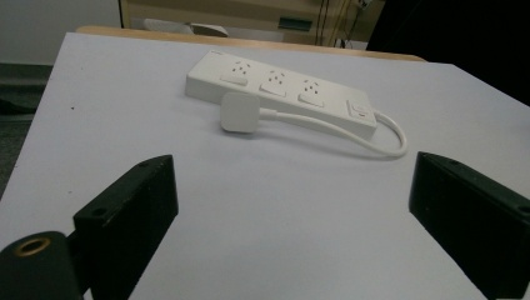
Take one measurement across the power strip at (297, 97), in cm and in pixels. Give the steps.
True size ~ 20.9 cm
Edge pixels: (192, 71), (374, 116)
Apparent size = sqrt((374 - 192)**2 + (116 - 71)**2) = 187 px
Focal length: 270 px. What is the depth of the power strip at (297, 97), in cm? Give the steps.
Distance = focal length * true size / apparent size = 270 * 20.9 / 187 = 30.2 cm
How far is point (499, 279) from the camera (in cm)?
6.7
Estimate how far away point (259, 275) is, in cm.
16.6
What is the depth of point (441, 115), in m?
0.416
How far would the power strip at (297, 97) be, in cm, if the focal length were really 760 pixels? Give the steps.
Distance = focal length * true size / apparent size = 760 * 20.9 / 187 = 84.9 cm
